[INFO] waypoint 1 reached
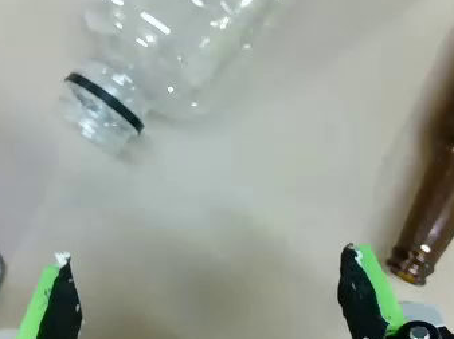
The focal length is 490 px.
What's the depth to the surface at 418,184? Approximately 28.3 cm
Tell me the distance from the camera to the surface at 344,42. Approximately 27.9 cm
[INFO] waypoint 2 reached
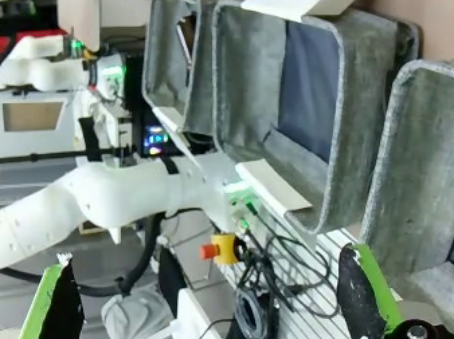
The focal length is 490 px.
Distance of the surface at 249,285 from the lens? Approximately 110.9 cm
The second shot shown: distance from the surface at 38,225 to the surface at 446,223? Approximately 71.0 cm
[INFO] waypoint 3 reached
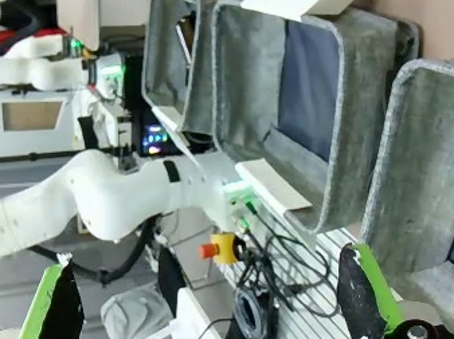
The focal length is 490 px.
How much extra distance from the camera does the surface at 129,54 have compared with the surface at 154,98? Approximately 102.6 cm
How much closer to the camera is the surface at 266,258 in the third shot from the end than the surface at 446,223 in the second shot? 17.2 cm
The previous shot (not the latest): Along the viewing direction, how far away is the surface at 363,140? Approximately 46.3 cm
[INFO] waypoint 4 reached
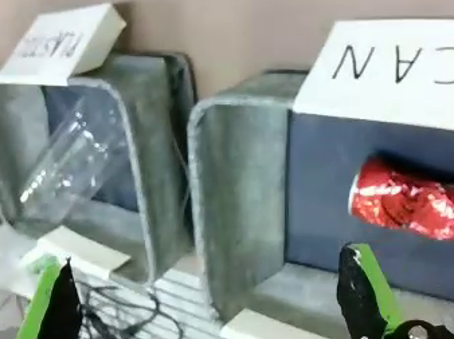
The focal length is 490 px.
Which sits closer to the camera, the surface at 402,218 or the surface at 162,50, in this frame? The surface at 402,218
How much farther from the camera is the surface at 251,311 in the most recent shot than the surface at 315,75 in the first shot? 18.8 cm
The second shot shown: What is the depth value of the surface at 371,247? Approximately 43.0 cm
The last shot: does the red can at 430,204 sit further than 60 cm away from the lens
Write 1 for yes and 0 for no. 0
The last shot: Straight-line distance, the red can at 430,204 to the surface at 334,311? Approximately 15.7 cm
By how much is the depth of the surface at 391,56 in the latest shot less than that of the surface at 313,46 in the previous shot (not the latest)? 29.7 cm
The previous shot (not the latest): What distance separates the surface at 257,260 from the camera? Approximately 108.7 cm
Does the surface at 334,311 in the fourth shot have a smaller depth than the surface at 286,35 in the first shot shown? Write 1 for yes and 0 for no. 0
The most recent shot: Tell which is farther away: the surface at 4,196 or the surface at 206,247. The surface at 4,196
